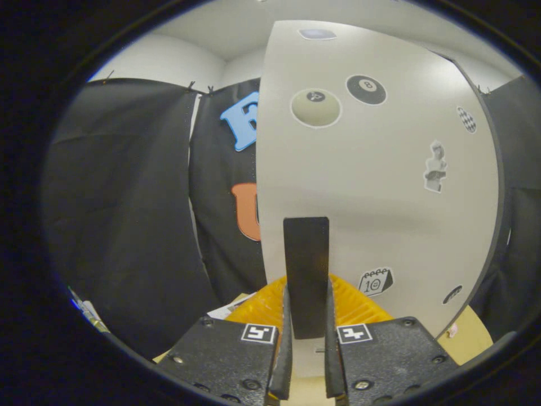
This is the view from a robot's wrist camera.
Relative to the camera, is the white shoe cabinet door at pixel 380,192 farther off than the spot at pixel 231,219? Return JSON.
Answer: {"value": false}
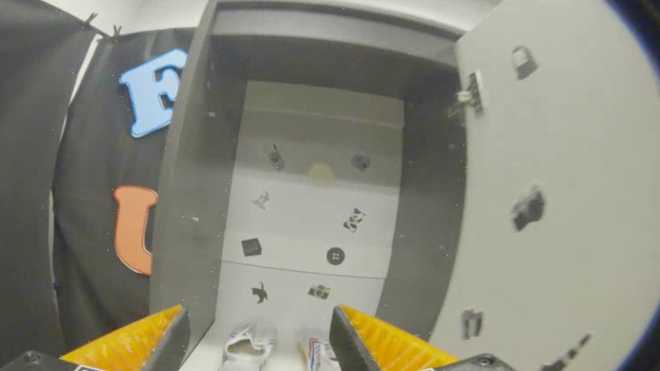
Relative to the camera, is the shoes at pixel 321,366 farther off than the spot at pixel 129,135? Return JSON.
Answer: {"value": false}
